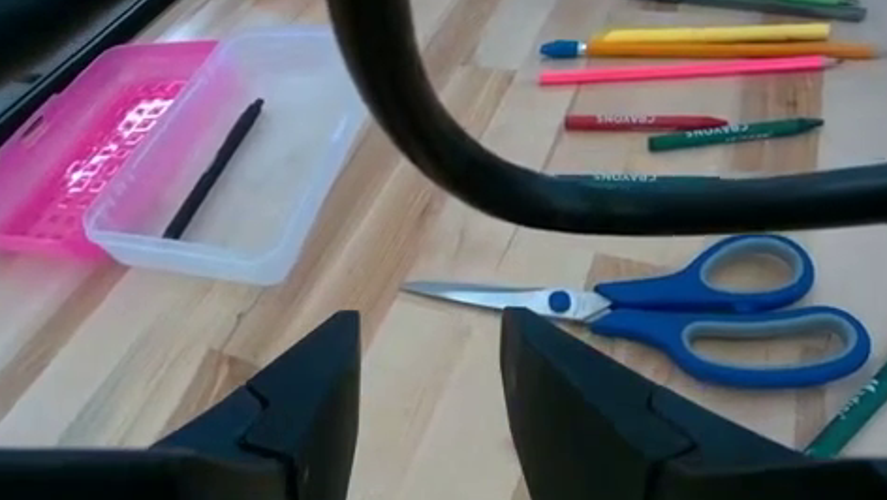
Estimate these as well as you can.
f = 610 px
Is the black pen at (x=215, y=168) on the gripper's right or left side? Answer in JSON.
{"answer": "left"}
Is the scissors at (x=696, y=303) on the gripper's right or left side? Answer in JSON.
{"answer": "right"}
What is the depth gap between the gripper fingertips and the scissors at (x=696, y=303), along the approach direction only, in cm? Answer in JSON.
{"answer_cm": 14.2}
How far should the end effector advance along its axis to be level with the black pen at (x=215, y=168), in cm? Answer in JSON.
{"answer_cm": 30.3}
